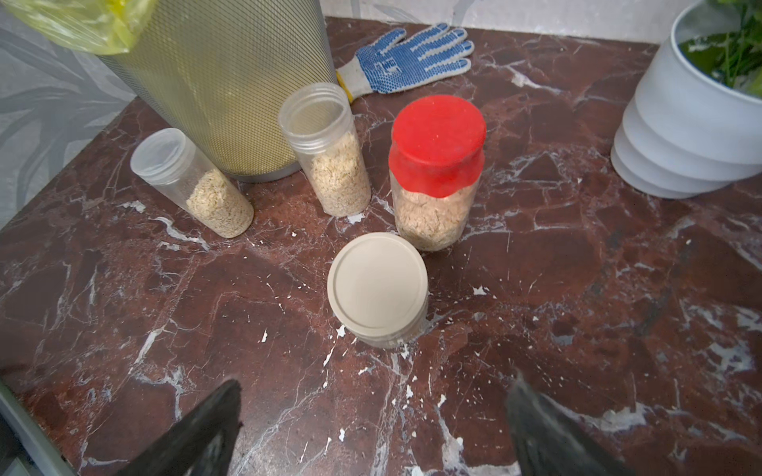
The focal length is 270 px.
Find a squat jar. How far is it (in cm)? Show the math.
Position in the image: (377, 288)
Opposite edges: (326, 290), (428, 290)
Apparent span = 428 - 326 = 102 px
True span: about 7.7 cm
Depth = focal length * true span / apparent span = 270 * 7.7 / 102 = 20.4 cm
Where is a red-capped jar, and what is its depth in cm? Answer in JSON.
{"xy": [437, 164], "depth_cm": 17.7}
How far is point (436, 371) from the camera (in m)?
0.24
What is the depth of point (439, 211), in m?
0.21
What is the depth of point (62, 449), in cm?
27.0
